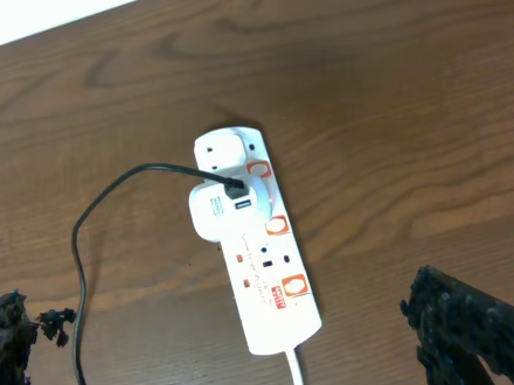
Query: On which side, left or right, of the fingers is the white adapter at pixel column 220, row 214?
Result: right
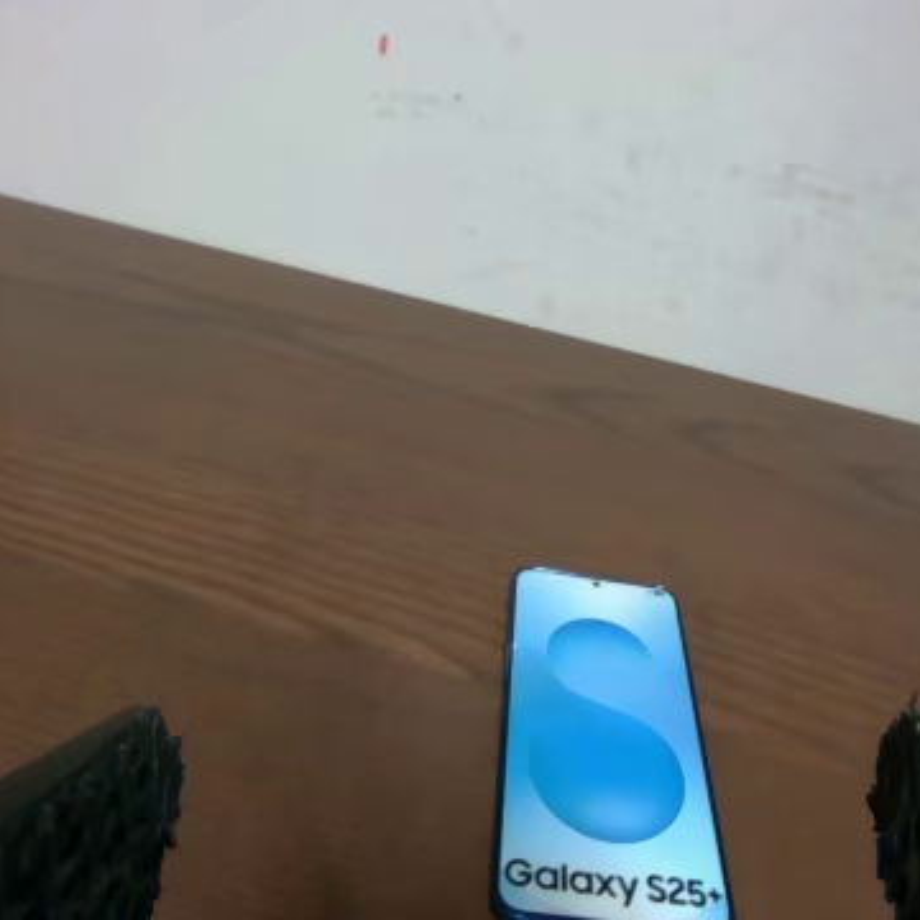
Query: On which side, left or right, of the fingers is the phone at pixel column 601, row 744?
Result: right
